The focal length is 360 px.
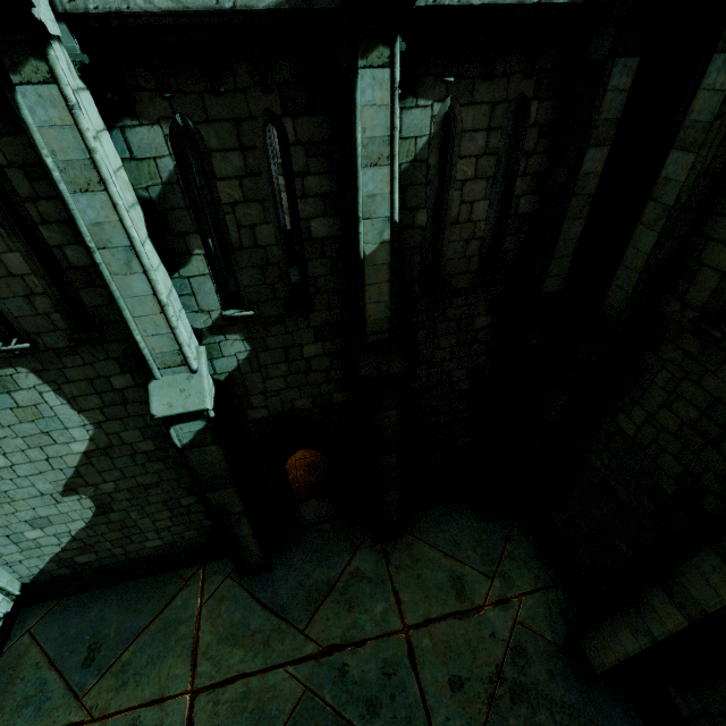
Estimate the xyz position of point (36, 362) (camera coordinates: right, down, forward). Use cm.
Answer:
(-489, -1, 545)

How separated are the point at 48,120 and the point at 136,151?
2.63ft

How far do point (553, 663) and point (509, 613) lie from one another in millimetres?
1018

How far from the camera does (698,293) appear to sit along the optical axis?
5.02m

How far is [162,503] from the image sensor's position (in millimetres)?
7688

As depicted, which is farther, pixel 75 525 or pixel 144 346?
pixel 75 525

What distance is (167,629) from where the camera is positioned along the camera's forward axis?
774 centimetres

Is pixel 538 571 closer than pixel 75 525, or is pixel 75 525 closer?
pixel 75 525

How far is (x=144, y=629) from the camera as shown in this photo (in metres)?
7.76

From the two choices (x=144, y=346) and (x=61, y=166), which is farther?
(x=144, y=346)

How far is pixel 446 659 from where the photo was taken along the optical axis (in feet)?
23.6

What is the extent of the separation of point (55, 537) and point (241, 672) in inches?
186

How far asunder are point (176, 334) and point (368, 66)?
403cm

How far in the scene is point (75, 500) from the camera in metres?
7.12

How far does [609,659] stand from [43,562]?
11367 mm

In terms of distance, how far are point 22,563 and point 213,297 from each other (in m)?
7.66

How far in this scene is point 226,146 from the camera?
433 cm

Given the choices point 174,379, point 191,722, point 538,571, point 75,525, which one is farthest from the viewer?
point 538,571

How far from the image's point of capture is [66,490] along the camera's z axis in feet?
22.7

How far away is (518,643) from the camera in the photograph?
289 inches

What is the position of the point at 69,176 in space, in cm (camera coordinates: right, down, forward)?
(-306, -195, 379)

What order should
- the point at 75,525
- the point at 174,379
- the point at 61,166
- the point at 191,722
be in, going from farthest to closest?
the point at 75,525, the point at 191,722, the point at 174,379, the point at 61,166

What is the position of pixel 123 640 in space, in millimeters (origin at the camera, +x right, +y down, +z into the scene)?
(-5034, 5820, 7617)
